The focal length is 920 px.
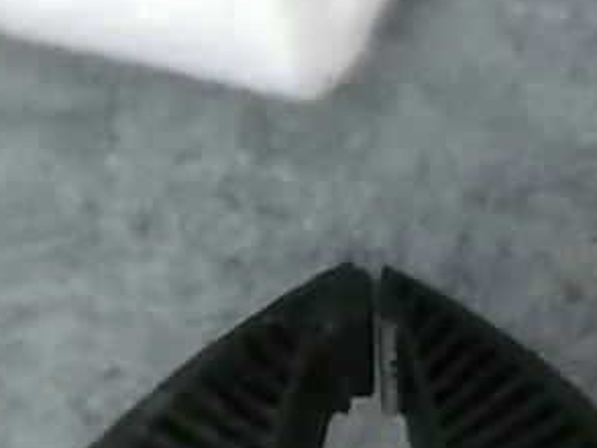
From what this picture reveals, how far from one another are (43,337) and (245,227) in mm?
30

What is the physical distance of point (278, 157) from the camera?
0.113m

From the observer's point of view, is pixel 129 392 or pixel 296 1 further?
pixel 129 392

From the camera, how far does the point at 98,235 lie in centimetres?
11.8

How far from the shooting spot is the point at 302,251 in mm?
118

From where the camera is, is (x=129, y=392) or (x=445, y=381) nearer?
(x=445, y=381)

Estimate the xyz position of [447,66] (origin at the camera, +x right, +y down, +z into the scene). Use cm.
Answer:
(1.8, -1.9, 10.8)

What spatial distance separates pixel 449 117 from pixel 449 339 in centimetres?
2.7

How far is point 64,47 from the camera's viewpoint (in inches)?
4.24

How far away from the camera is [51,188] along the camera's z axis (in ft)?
0.378

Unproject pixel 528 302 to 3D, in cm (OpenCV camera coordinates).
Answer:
(3.1, 1.1, 12.1)

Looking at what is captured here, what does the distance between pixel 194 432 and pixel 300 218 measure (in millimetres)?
30

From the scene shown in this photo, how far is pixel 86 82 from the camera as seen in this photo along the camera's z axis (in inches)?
4.31

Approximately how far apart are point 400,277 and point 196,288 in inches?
1.02

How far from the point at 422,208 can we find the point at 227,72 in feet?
0.097

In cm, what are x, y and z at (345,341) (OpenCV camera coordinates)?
(0.6, 1.5, 11.7)

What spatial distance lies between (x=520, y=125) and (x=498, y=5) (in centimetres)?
1.5

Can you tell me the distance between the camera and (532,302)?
0.121 m

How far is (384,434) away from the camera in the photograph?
13.0cm

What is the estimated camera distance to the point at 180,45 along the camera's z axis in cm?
10.7
